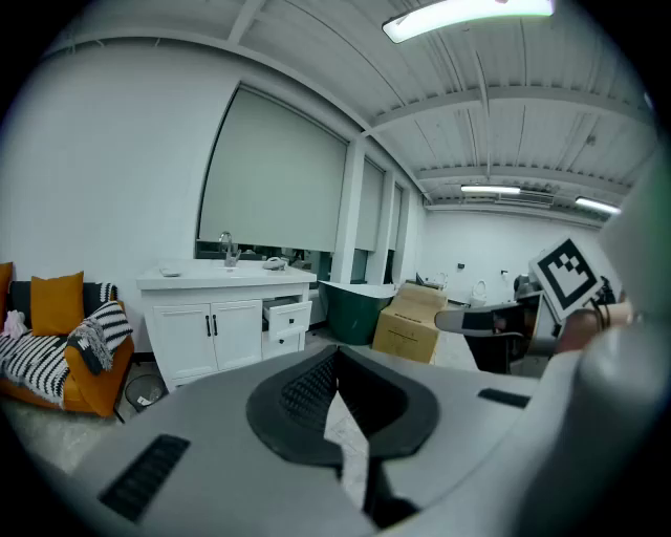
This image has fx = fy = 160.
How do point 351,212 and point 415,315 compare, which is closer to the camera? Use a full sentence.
Of point 351,212 and point 415,315, the lower depth value goes to point 415,315.
